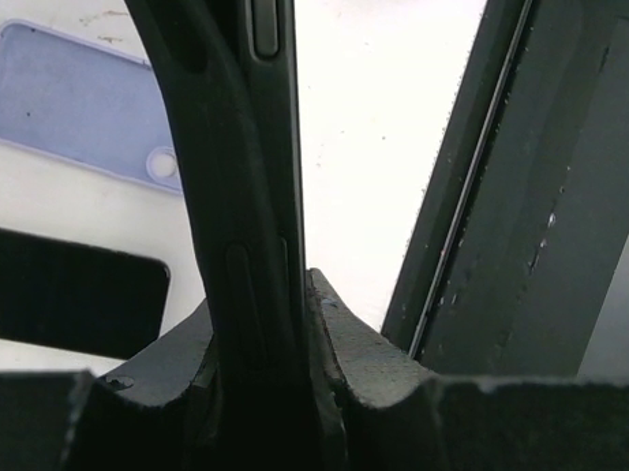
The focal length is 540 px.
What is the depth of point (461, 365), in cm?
38.7
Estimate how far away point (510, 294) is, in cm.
38.6
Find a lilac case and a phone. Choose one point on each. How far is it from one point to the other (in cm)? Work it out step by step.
Lilac case: pixel (68, 100), depth ≈ 33.4 cm
Phone: pixel (2, 284), depth ≈ 33.6 cm
Gap in the image plane ≈ 12.4 cm
Depth gap = 33.6 - 33.4 = 0.2 cm
Distance = √(gap in the image plane² + depth gap²) = √(12.4² + 0.2²) = 12.4 cm
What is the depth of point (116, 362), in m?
0.349
